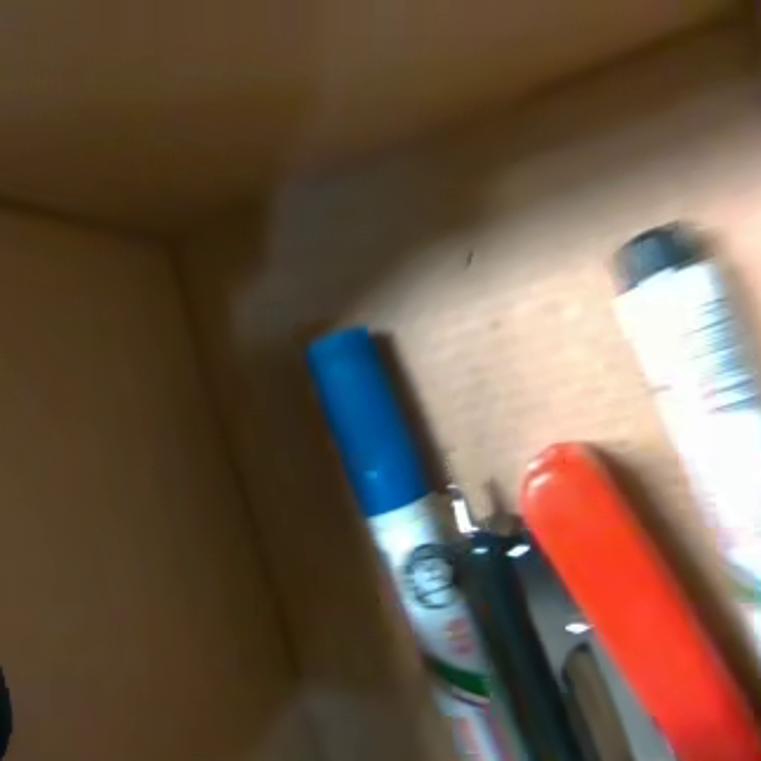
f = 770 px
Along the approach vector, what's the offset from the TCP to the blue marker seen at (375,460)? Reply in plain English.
Counting only the direction the gripper points, the blue marker seen at (375,460) is ahead of the jaw tips by 7.0 centimeters.
